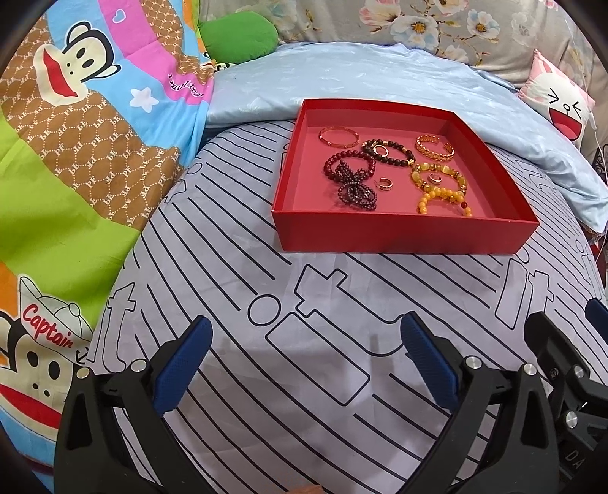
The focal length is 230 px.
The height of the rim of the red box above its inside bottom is 4.9 cm.
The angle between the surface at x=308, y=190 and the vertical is 89 degrees.
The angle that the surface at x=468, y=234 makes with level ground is 89 degrees.
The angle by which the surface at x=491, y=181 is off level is 86 degrees.
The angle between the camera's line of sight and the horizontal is 55 degrees.
